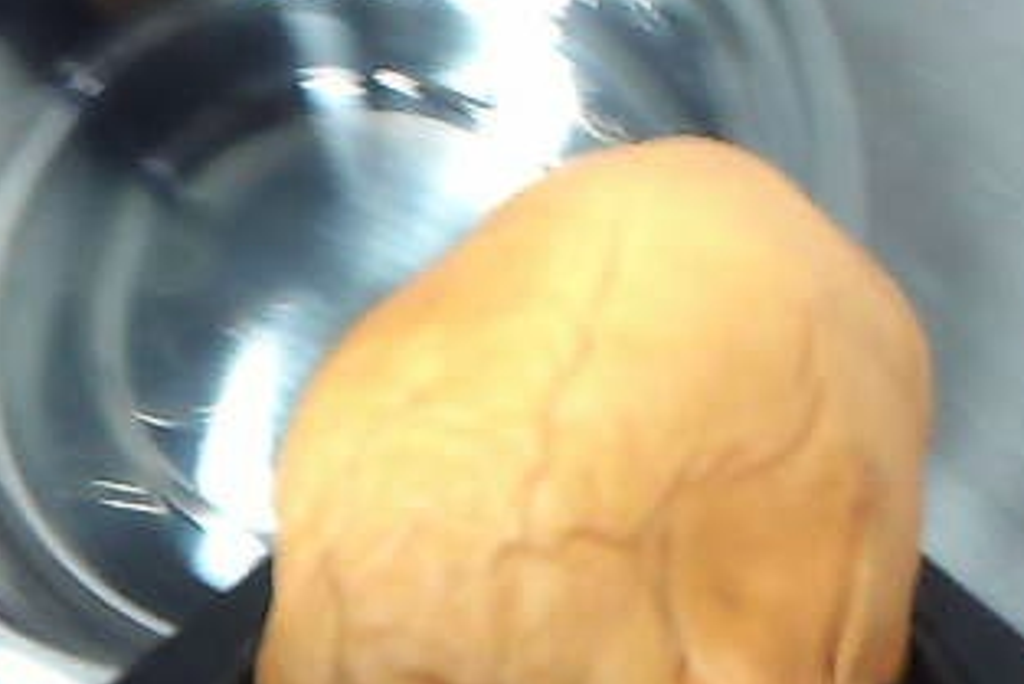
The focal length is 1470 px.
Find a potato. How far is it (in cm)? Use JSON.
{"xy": [600, 577], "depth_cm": 8.6}
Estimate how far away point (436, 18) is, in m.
0.403
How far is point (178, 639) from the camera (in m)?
0.107
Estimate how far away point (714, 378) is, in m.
0.092
